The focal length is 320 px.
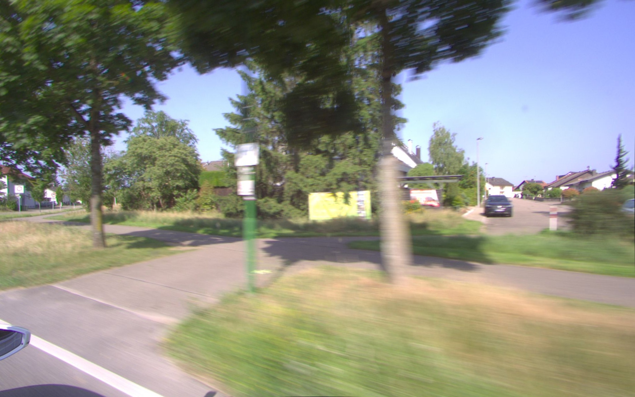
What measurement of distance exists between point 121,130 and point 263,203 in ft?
35.7

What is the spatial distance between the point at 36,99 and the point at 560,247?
1135 centimetres

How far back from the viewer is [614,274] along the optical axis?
231 inches

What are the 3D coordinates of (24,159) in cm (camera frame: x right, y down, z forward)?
(-1545, -225, 1709)

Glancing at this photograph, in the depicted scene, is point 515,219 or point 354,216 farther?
point 515,219

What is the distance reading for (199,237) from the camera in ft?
37.8

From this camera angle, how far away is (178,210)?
71.3ft

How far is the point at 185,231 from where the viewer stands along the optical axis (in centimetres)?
1399

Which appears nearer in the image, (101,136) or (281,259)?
(281,259)

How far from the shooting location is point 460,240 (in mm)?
9220

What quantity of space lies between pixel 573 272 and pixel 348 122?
16.4ft

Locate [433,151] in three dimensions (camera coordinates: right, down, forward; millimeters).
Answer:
(15699, -6905, 44021)

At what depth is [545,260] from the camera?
702 centimetres

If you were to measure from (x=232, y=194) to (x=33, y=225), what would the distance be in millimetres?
12866

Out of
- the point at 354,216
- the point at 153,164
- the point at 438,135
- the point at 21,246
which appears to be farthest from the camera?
the point at 438,135

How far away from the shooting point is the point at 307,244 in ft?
31.8

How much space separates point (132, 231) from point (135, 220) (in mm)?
6544

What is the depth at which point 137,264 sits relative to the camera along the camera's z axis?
280 inches

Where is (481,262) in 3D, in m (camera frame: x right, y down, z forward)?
(3.57, 1.23, 7.11)

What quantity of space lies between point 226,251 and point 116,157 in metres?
26.7

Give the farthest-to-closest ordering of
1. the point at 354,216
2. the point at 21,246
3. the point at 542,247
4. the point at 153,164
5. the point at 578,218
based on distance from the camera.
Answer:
1. the point at 153,164
2. the point at 354,216
3. the point at 578,218
4. the point at 21,246
5. the point at 542,247

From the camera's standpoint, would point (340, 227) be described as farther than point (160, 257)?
Yes

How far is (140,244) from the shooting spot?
911 cm
